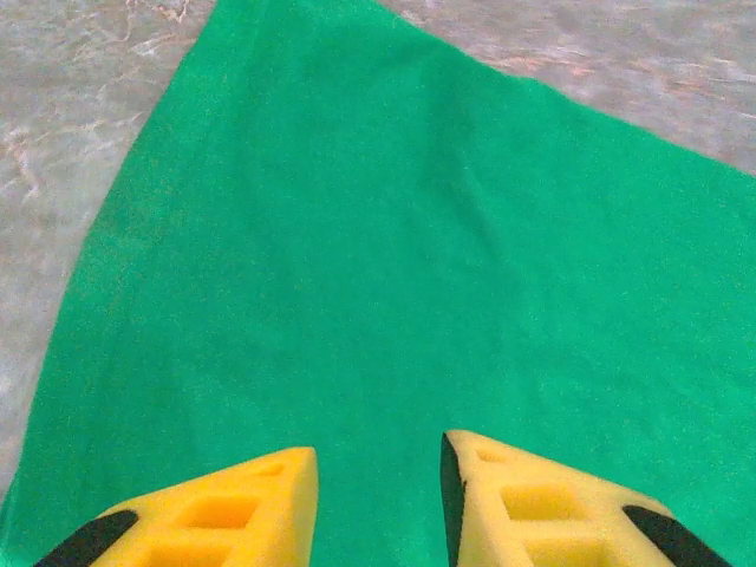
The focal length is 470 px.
gripper pushed 20 centimeters where it points... still short of the green cloth seen at (x=390, y=272)?
=> no
The green cloth seen at (x=390, y=272), left or right of the fingertips, and how much?
=> Estimate: 0.5 centimeters to the right.
